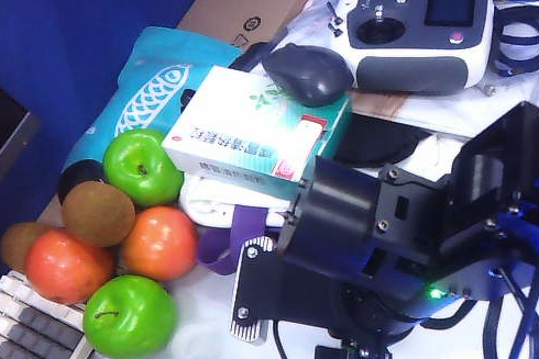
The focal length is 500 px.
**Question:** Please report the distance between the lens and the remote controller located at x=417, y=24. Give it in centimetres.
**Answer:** The distance from the camera to the remote controller located at x=417, y=24 is 47.0 cm.

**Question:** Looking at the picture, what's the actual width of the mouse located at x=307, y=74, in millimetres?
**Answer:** The real-world width of the mouse located at x=307, y=74 is close to 55 mm.

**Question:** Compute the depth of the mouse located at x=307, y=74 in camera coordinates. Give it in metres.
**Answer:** The range from the camera to the mouse located at x=307, y=74 is 0.439 m.

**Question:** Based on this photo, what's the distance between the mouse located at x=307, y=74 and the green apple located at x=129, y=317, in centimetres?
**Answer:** The distance of the mouse located at x=307, y=74 from the green apple located at x=129, y=317 is about 27.1 cm.

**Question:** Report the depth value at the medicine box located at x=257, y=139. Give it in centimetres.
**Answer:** In this image, the depth of the medicine box located at x=257, y=139 is roughly 44.7 cm.

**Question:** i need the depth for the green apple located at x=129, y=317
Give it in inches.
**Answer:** Relative to the camera, the green apple located at x=129, y=317 sits at a depth of 17.9 in.

